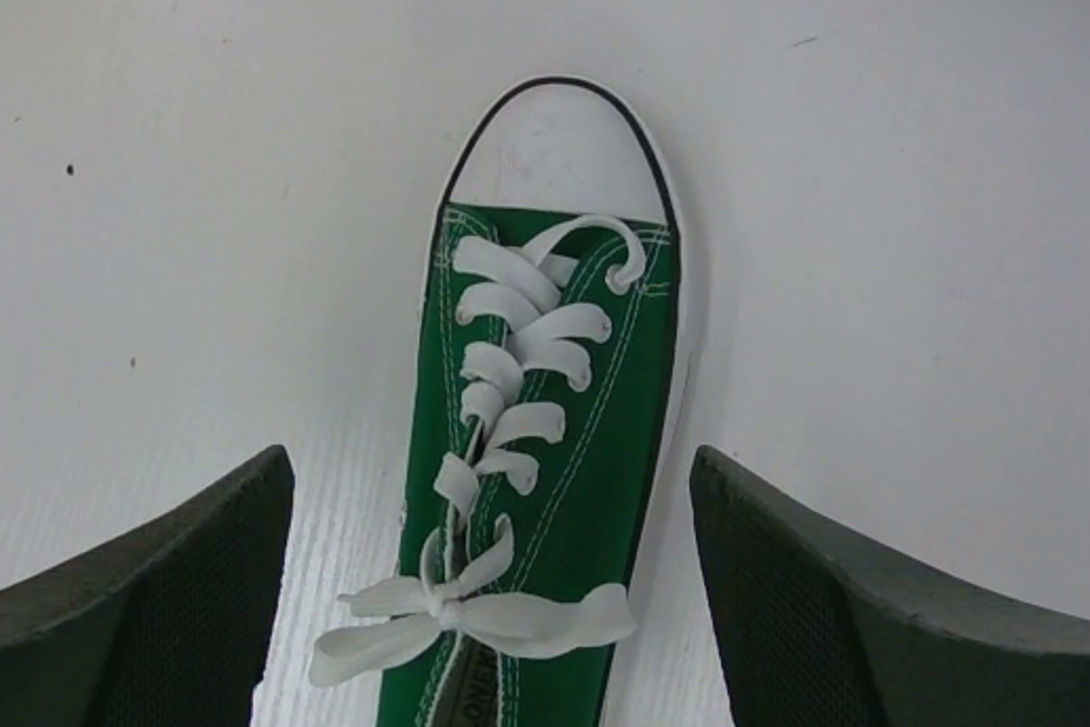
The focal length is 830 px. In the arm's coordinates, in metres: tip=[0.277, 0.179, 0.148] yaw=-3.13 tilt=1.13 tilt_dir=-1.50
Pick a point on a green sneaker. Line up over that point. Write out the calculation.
Green sneaker: pixel (551, 350)
Going straight down, the gripper lands at: (523, 500)
Offset right in the picture ≈ 0.007 m
Offset up in the picture ≈ 0.042 m
Picture right, in the arm's axes = (cos(yaw), sin(yaw)) = (cos(-3.13), sin(-3.13)) = (-1.000, -0.012)
Picture up, in the arm's axes = (-sin(yaw), cos(yaw)) = (0.012, -1.000)
Move = offset right · picture right + offset up · picture up = 0.007 · (-1.000, -0.012) + 0.042 · (0.012, -1.000) = (-0.006, -0.042) m
New position = tip + move = (0.277, 0.179) + (-0.006, -0.042) = (0.271, 0.137) m
Distance to move = √((-0.006)² + (-0.042)²) = 0.042 m
Lined up to begin with (within 0.02 m)? 0.042 ≥ 0.02, so no
